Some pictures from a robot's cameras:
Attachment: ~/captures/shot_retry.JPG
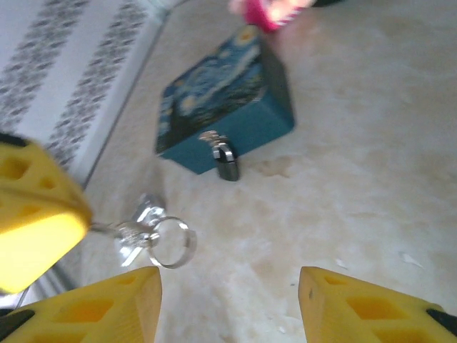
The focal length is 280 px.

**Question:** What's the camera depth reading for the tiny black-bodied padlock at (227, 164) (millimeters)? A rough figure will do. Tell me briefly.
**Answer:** 345 millimeters or so.

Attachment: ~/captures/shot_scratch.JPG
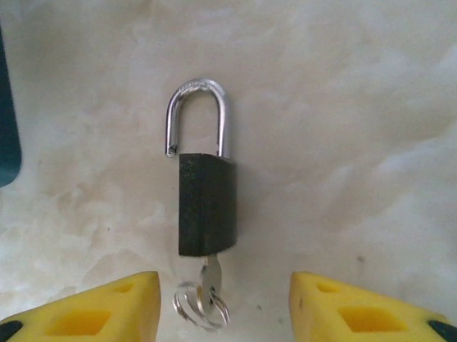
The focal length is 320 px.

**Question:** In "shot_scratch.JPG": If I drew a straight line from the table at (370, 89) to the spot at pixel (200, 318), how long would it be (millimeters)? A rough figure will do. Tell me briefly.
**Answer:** My estimate is 99 millimeters.

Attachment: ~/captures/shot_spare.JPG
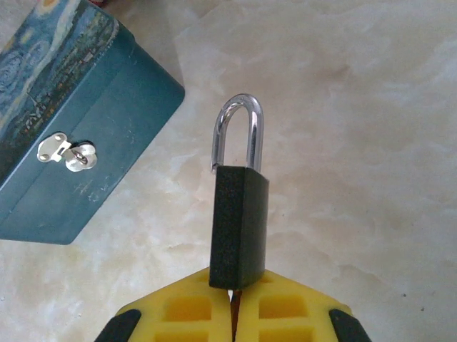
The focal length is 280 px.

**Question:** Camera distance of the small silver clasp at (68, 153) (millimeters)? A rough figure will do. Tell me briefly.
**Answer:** It's roughly 182 millimeters from the lens.

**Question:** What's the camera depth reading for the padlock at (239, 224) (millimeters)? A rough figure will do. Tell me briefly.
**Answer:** Close to 67 millimeters.

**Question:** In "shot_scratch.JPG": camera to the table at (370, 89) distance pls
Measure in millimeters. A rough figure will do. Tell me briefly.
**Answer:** It's about 103 millimeters away.

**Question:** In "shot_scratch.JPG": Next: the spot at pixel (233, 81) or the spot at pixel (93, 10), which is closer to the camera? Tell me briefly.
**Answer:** the spot at pixel (233, 81)

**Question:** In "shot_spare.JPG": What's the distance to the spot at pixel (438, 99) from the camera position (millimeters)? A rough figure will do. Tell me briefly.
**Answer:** The depth is 143 millimeters.

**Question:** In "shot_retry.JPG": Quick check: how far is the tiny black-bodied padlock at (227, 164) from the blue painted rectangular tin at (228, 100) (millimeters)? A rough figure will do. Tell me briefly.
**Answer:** Approximately 78 millimeters.

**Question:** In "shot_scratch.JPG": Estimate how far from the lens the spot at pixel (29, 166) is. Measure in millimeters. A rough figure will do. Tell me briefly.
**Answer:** Approximately 149 millimeters.

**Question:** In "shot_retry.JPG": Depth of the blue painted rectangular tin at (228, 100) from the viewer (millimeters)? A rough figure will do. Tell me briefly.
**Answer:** It's roughly 311 millimeters from the lens.

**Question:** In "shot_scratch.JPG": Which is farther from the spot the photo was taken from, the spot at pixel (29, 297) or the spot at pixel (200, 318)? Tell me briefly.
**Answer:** It would be the spot at pixel (29, 297).

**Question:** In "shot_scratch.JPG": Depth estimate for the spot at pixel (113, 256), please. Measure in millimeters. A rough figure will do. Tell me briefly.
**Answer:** I'd estimate 131 millimeters.

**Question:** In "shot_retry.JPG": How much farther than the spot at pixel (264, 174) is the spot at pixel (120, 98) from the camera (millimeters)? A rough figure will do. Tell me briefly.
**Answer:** Just about 432 millimeters.

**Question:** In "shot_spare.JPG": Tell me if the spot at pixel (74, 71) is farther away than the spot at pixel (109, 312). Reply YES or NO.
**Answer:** NO

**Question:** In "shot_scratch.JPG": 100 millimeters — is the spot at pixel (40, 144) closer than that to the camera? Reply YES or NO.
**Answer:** NO

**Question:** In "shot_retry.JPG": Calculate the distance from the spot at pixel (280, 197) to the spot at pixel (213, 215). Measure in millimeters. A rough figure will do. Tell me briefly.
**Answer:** 97 millimeters or so.

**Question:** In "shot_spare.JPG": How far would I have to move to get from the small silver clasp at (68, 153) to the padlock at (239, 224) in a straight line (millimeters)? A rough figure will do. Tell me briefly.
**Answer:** 159 millimeters

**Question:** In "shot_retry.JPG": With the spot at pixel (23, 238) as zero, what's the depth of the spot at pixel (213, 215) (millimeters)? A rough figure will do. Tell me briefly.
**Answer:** My estimate is 272 millimeters.

